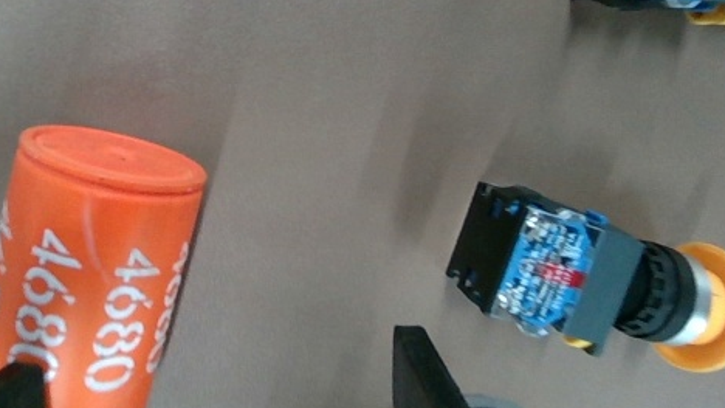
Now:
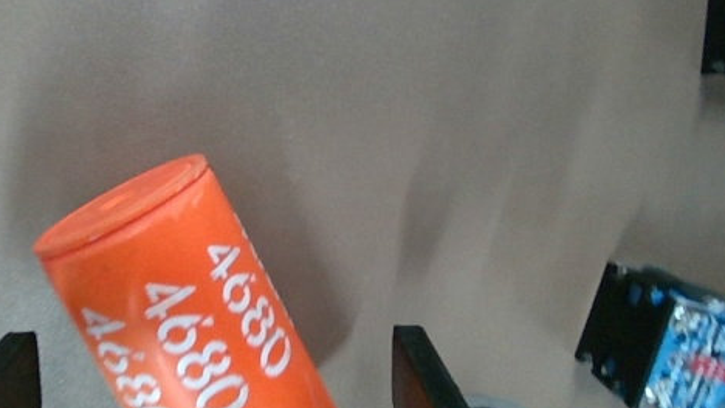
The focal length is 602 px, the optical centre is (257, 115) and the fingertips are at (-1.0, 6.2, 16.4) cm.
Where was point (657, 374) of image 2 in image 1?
[509, 280]
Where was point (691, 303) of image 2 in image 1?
[544, 213]
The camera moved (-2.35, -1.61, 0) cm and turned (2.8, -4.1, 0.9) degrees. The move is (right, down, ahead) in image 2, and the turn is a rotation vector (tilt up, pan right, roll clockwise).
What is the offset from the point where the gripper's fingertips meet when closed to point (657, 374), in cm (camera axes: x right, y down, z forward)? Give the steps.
Same point in image 1: (509, 280)
Lens distortion: small
Without the rotation = (509, 280) rotated by (-2.8, 4.1, -0.9) degrees = (569, 314)
Parallax in x = 569 - 657 = -88 px
Pixels from centre = 569 - 257 = 312 px
Depth = (focal length · move right - pixels from centre · move ahead) / parallax = (602 · (-2.35) - 312 · 0) / (-88) = (-1414.7 - 0) / (-88) = -1414.7 / (-88) = 16.1 cm
Right of the camera ≈ 10.9 cm
Down from the camera ≈ 7.0 cm
From the fingertips = (right, down, depth) - fingertips = (10.9, 7.0, 16.1) - (-1.0, 6.2, 16.4) = (11.9, 0.8, -0.3) cm
Would the fingertips close on that exact spot? no
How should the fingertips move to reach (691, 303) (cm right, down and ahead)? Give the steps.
Same point in image 1: (544, 213)
Lens distortion: small
Without the rotation = (544, 213) rotated by (-2.8, 4.1, -0.9) degrees = (604, 243)
Parallax in x = 604 - 691 = -87 px
Pixels from centre = 604 - 257 = 347 px
Depth = (focal length · move right - pixels from centre · move ahead) / parallax = (602 · (-2.35) - 347 · 0) / (-87) = (-1414.7 - 0) / (-87) = -1414.7 / (-87) = 16.3 cm
Right of the camera = (x - centre x) · depth / focal length = (691 - 257) · 16.3 / 602 = 11.8 cm
Down from the camera = (y - centre y) · depth / focal length = (303 - 115) · 16.3 / 602 = 5.1 cm
From the fingertips = (right, down, depth) - fingertips = (11.8, 5.1, 16.3) - (-1.0, 6.2, 16.4) = (12.8, -1.1, -0.1) cm
Would the fingertips close on that exact spot? no
